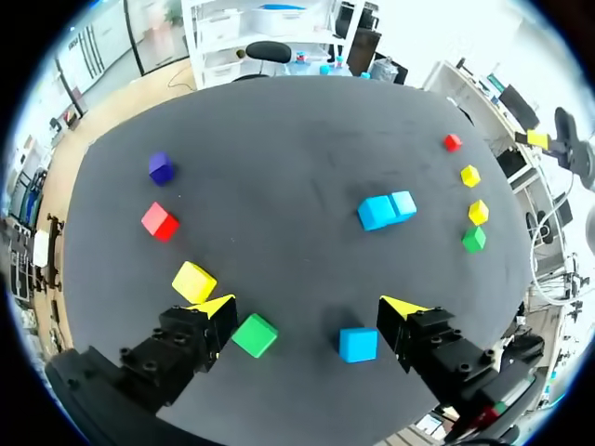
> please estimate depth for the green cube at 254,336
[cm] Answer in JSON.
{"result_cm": 14.6}
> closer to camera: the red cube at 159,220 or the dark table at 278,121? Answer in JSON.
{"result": "red cube"}
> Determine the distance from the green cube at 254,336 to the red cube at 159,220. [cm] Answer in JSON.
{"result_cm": 15.3}
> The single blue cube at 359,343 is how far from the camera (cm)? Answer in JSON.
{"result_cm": 15.5}
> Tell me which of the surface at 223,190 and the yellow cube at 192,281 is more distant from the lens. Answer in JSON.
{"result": "surface at 223,190"}
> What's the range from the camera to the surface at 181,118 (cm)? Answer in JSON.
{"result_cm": 25.3}
